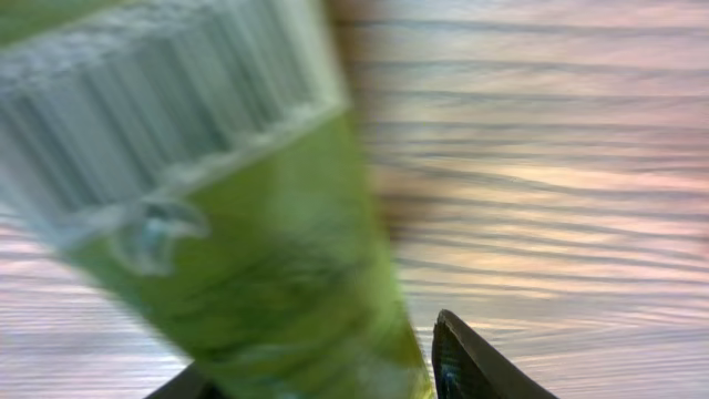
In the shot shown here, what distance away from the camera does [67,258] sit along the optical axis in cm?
10.7

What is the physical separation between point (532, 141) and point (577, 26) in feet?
0.102

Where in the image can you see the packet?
(255, 266)

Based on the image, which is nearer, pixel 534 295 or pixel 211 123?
pixel 211 123

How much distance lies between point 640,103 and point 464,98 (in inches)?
2.07

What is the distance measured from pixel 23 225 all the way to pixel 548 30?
0.154m

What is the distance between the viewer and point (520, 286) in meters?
0.133

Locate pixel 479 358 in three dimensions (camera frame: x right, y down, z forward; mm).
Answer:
(24, 30, 67)

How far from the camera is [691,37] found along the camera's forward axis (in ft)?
0.310

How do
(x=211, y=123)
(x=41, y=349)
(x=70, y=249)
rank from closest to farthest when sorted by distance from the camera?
(x=211, y=123)
(x=70, y=249)
(x=41, y=349)

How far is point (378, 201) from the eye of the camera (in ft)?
0.362

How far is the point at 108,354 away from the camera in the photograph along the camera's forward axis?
131mm

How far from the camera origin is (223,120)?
0.273 ft

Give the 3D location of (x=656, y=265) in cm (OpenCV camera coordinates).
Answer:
(11.5, 2.5, 13.4)

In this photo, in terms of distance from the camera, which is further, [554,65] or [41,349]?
[41,349]

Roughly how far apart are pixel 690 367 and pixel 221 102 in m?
0.231

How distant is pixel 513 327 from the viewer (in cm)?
14.4

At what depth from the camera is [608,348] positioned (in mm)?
156
